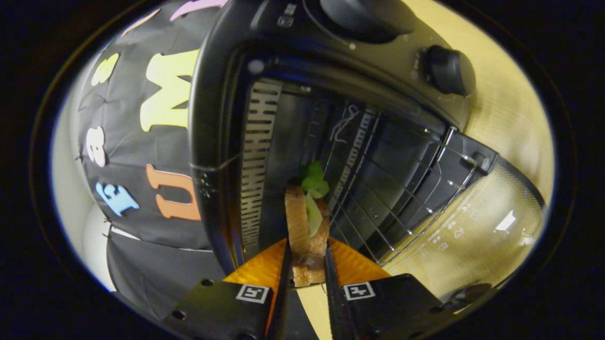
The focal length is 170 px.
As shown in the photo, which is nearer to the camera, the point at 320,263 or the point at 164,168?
the point at 320,263

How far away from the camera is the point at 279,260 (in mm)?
99

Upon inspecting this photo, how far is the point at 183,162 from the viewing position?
1.685 feet

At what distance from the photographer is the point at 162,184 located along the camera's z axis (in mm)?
524

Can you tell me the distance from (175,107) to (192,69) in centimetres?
16.7

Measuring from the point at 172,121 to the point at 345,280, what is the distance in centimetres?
66.9

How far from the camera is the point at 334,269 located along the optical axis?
83 mm

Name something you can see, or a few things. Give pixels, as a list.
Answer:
- open toaster oven (237, 112)
- sandwich (306, 227)

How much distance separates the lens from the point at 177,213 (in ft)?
1.916

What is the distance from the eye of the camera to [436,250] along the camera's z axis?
116 mm

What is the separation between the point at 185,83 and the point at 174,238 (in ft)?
2.751

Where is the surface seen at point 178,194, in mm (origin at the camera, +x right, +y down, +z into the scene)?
(-519, 113, 556)

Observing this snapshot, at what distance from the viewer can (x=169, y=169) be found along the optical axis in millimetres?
509

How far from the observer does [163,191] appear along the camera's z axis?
536 mm

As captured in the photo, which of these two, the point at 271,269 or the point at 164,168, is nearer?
the point at 271,269

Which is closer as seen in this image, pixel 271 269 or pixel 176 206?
pixel 271 269

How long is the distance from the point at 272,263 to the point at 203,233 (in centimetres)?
76.3

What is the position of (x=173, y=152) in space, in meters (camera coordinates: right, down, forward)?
(-0.478, -0.078, 0.489)
